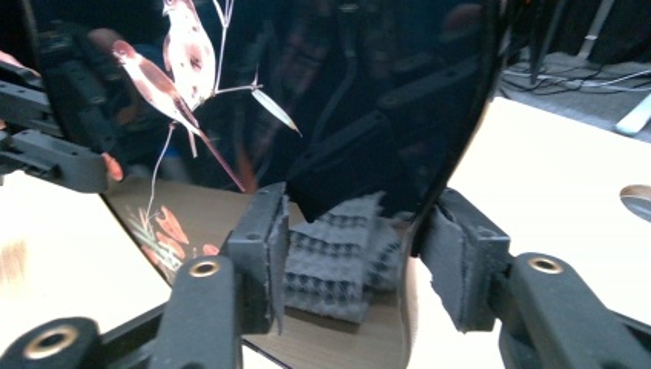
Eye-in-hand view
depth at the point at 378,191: 8.2 cm
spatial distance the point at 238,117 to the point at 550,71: 201.4 cm
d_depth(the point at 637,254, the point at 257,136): 14.5 cm
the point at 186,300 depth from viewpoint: 5.9 cm
